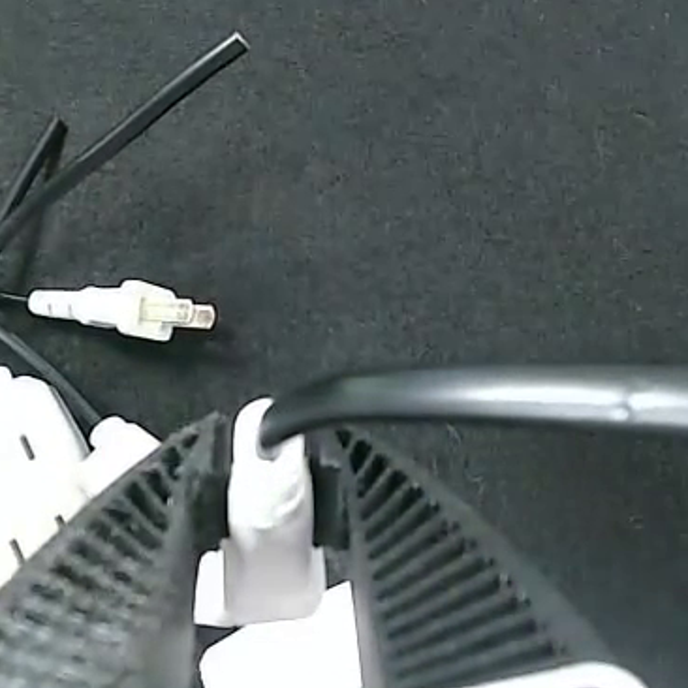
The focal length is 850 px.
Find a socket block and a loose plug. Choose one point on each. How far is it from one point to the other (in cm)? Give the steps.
Socket block: at (25, 463), depth ≈ 20.4 cm
Loose plug: at (126, 309), depth ≈ 22.2 cm
Offset across the image ≈ 4.2 cm
Depth offset = 22.2 - 20.4 = 1.8 cm
Total distance = √(offset across the image² + depth offset²) = √(4.2² + 1.8²) = 4.6 cm
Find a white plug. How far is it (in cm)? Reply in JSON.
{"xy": [269, 538], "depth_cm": 11.7}
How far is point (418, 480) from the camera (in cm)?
11.3
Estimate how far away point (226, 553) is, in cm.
12.0
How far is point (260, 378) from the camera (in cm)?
22.7
